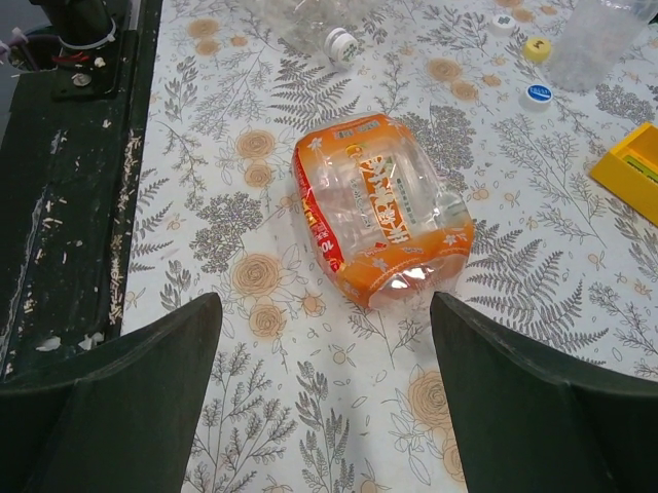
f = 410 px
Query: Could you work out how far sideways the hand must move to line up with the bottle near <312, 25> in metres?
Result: left: 0.021 m
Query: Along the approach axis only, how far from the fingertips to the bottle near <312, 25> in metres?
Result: 0.425 m
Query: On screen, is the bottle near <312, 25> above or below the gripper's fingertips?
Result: above
